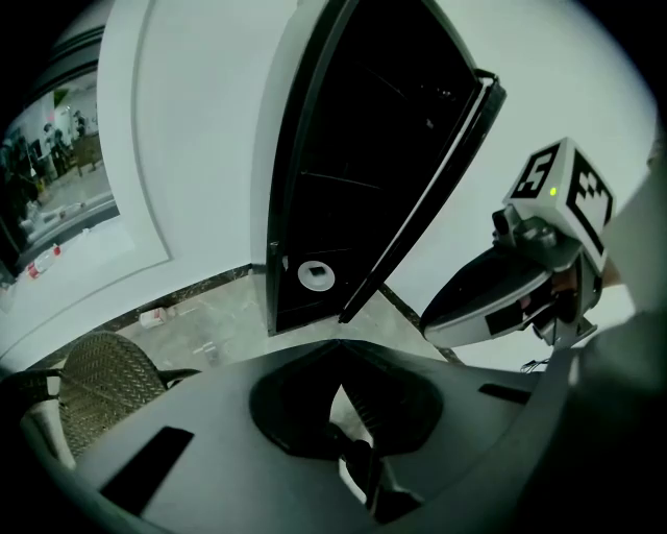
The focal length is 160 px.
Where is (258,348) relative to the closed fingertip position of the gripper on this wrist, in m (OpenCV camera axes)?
(-0.331, 0.289, 0.454)

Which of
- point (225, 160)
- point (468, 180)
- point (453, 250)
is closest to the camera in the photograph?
point (225, 160)

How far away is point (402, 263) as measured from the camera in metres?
0.869

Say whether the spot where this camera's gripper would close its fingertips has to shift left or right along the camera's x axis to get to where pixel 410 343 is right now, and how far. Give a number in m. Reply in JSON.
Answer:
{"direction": "right", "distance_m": 0.426}

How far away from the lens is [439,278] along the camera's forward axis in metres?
0.752

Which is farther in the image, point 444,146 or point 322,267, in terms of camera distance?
point 322,267

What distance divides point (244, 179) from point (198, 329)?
24.26 inches

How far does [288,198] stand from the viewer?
0.719ft

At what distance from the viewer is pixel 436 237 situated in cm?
69.7

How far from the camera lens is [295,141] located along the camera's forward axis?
0.536 feet

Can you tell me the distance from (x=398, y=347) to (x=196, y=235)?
3.520 ft

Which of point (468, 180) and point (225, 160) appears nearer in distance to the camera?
point (225, 160)

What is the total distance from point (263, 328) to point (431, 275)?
2.872 ft

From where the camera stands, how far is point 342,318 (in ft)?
2.480

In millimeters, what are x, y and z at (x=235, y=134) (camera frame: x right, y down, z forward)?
(-281, -360, 310)

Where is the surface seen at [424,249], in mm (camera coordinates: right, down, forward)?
(452, -83, 758)

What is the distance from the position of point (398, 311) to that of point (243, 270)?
3.155ft

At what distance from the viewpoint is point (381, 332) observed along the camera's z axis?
2.753 ft

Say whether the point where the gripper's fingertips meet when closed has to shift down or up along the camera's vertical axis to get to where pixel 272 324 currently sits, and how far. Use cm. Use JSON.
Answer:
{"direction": "down", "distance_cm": 15.6}

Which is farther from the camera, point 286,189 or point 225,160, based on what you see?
point 225,160

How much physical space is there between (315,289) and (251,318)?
349mm

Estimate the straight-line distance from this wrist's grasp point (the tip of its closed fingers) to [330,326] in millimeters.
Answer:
694

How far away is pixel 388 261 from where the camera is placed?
20.41 inches

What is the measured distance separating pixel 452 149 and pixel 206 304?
1028mm

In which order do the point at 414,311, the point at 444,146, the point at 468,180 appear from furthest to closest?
the point at 414,311 > the point at 468,180 > the point at 444,146

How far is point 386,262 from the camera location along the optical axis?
527 mm

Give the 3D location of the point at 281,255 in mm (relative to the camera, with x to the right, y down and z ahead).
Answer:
(-109, -21, 298)
